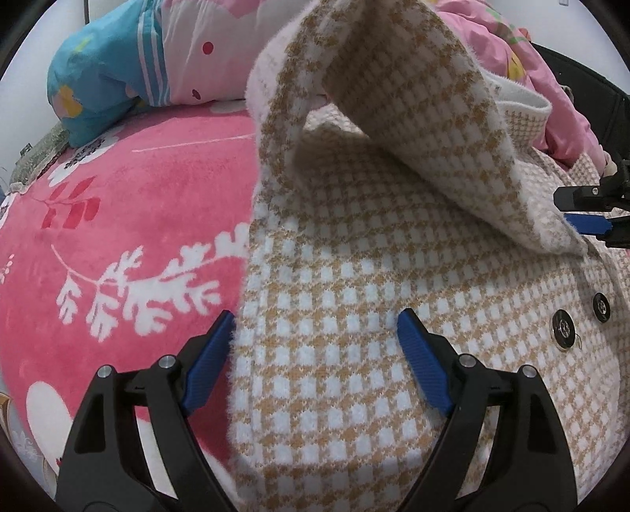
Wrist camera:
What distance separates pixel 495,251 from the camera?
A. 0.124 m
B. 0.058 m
A
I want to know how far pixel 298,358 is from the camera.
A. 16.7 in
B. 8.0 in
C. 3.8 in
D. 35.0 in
C
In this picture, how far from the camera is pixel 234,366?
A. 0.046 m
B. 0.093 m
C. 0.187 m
B
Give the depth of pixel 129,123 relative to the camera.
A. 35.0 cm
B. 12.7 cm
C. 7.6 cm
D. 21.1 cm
A
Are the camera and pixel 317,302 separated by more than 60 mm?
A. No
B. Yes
B
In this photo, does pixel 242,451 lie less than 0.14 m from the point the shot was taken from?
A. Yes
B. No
A
